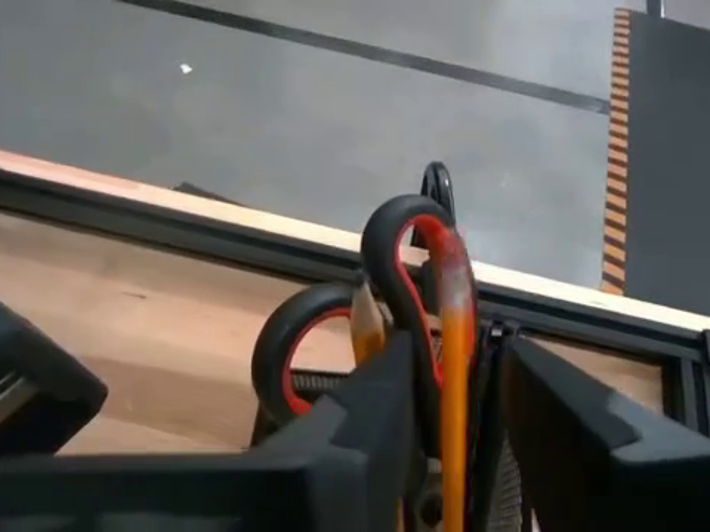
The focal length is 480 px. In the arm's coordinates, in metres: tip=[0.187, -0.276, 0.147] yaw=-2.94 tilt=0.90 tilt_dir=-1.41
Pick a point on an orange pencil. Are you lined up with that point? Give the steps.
Orange pencil: pixel (450, 368)
Going straight down, the gripper lands at: (463, 352)
Offset right in the picture ~ -0.003 m
Offset up in the picture ~ -0.004 m
Picture right, in the arm's axes = (cos(yaw), sin(yaw)) = (cos(-2.94), sin(-2.94)) = (-0.980, -0.200)
Picture up, in the arm's axes = (-sin(yaw), cos(yaw)) = (0.200, -0.980)
Move = offset right * picture right + offset up * picture up = -0.003 * (-0.980, -0.200) + (-0.004) * (0.200, -0.980) = (0.002, 0.005) m
New position = tip + move = (0.187, -0.276) + (0.002, 0.005) = (0.189, -0.271) m
Length of the move = sqrt(0.002**2 + 0.005**2) = 0.005 m
Lined up (within 0.02 m)? 0.005 < 0.02, so yes
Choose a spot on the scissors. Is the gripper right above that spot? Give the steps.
Scissors: pixel (376, 281)
Going straight down, the gripper lands at: (463, 352)
Offset right in the picture ~ -0.020 m
Offset up in the picture ~ 0.015 m
Picture right, in the arm's axes = (cos(yaw), sin(yaw)) = (cos(-2.94), sin(-2.94)) = (-0.980, -0.200)
Picture up, in the arm's axes = (-sin(yaw), cos(yaw)) = (0.200, -0.980)
Move = offset right * picture right + offset up * picture up = -0.020 * (-0.980, -0.200) + 0.015 * (0.200, -0.980) = (0.023, -0.011) m
New position = tip + move = (0.187, -0.276) + (0.023, -0.011) = (0.210, -0.287) m
Length of the move = sqrt(0.023**2 + (-0.011)**2) = 0.025 m
Lined up (within 0.02 m)? 0.025 >= 0.02, so no
